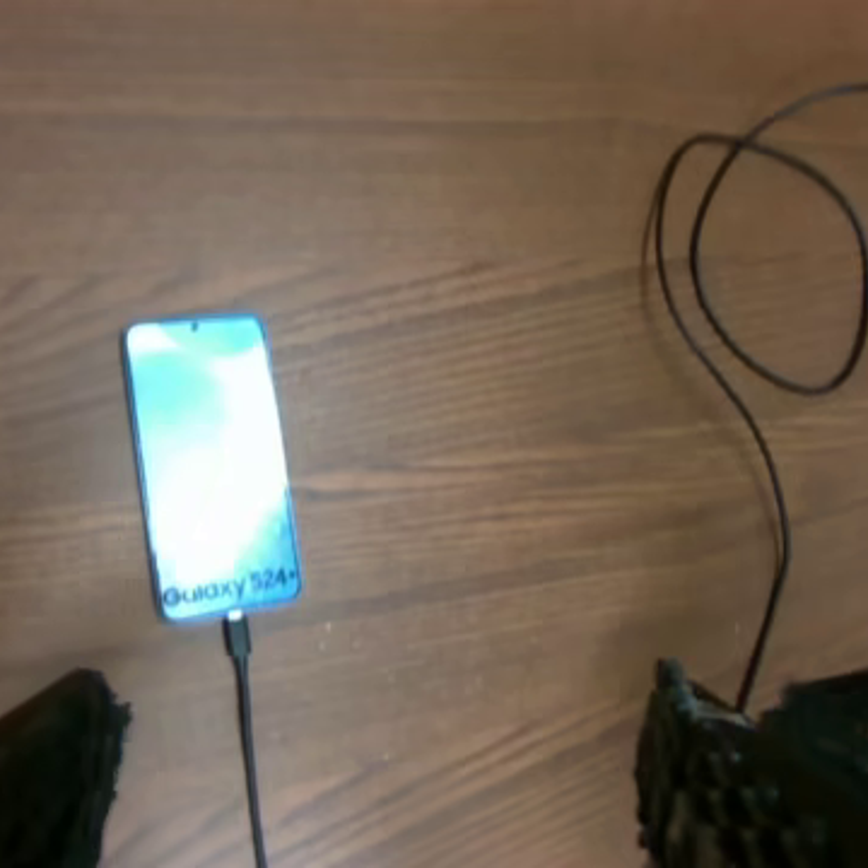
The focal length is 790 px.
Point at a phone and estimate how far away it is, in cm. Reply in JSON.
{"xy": [220, 522], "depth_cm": 41.1}
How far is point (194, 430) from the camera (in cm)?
41.1
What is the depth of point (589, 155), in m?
0.533
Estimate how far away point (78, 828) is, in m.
0.088
